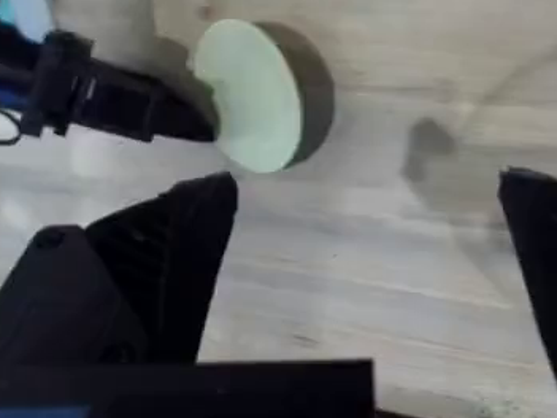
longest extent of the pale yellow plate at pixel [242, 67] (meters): 0.119
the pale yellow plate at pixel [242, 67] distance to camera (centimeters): 43.7
